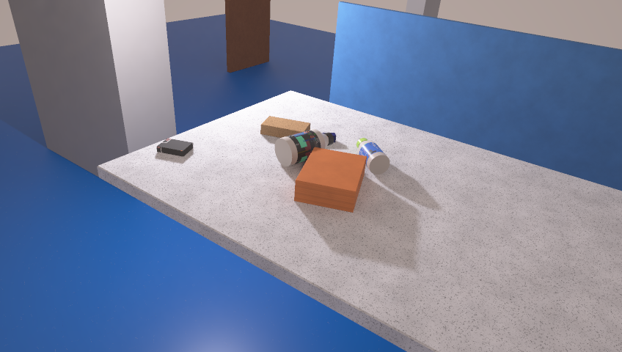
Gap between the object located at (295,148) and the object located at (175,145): 18.9 centimetres
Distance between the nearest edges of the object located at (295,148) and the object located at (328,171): 0.6 centimetres
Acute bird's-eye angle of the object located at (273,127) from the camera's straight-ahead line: 77 deg
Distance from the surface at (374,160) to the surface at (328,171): 12.9 centimetres
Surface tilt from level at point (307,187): 90 deg
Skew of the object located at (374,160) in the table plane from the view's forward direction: 17 deg
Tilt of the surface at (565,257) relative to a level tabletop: 0 deg
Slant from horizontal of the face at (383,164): 90 deg
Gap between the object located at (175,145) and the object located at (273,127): 17.3 centimetres
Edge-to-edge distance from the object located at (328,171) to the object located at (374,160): 0.8 centimetres
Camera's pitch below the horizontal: 30 deg
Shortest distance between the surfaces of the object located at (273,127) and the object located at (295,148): 4.0 centimetres
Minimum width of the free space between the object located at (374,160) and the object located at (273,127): 13.1 centimetres
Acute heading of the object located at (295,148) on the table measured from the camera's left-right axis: 40 deg
